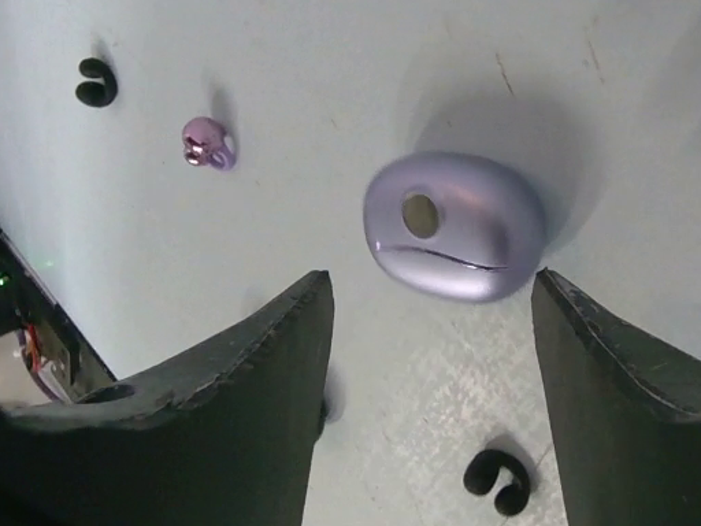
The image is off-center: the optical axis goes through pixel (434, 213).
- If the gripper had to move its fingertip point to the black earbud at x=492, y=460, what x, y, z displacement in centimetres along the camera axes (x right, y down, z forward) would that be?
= (2.3, 8.0, 8.1)
